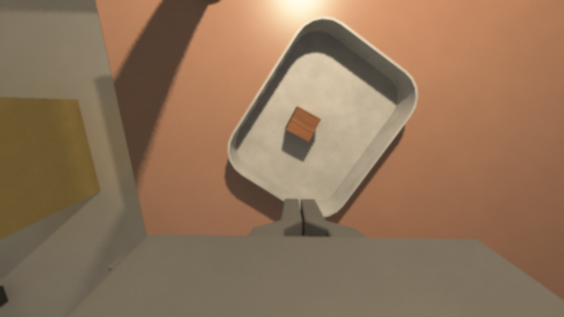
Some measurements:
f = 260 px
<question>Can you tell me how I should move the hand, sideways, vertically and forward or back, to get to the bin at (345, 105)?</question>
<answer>Shift 10.7 cm to the right, 5.0 cm up and 34.9 cm forward.</answer>
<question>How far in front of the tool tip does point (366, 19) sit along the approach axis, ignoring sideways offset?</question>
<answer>It's 35.6 cm.</answer>
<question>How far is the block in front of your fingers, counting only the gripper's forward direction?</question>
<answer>29.6 cm along the approach axis.</answer>
